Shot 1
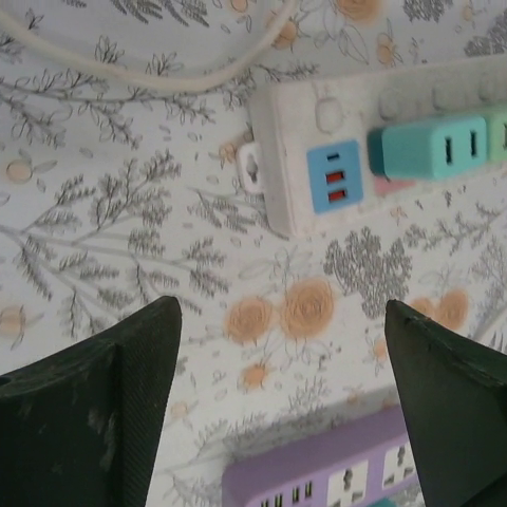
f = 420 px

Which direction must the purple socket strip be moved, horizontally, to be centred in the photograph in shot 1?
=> left
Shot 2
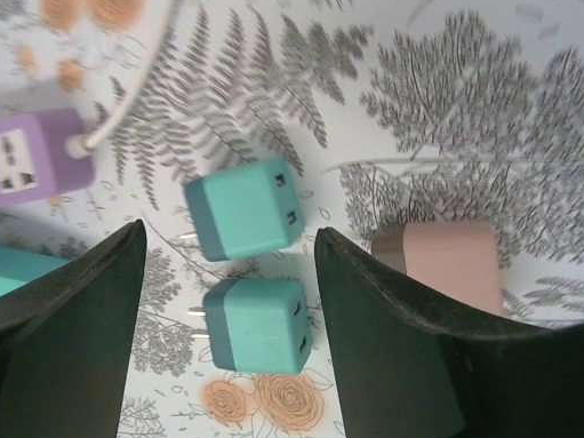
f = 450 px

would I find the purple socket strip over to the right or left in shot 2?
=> left
